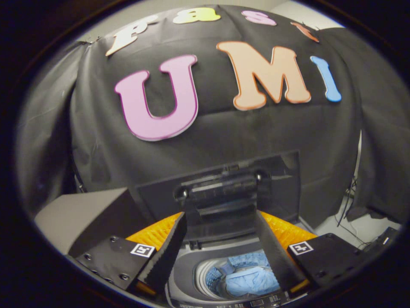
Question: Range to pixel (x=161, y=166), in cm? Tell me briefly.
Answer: Roughly 48.2 centimeters.

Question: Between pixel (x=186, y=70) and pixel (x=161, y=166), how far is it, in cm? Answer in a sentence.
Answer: The distance is about 40.9 centimeters.

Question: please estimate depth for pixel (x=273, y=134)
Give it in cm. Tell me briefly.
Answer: Somewhere near 47.3 centimeters.

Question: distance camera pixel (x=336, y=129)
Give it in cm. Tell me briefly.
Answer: Depth: 46.2 centimeters.

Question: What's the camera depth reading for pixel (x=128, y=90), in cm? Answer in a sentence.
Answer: I'd say 42.7 centimeters.

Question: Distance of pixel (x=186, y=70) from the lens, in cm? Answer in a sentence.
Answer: Pixel (x=186, y=70) sits about 42.3 centimeters away.

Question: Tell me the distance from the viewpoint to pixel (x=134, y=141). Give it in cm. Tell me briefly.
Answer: Around 46.7 centimeters.

